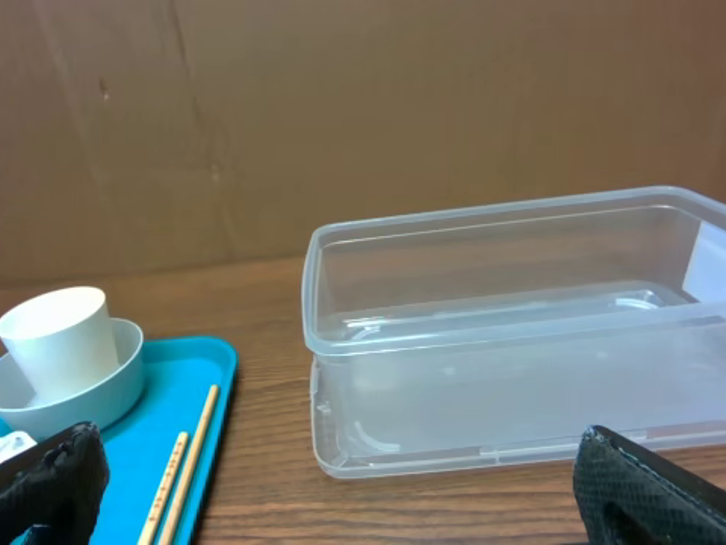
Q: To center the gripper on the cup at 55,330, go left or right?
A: Left!
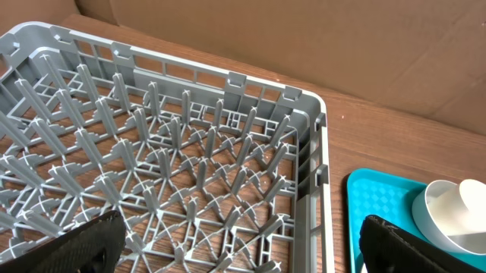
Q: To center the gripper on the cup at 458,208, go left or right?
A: Right!
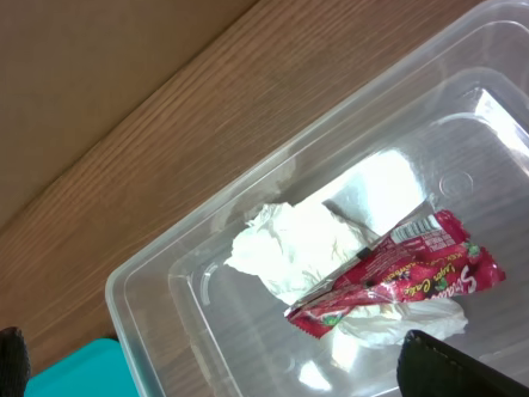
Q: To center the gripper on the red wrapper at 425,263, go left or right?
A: Right!
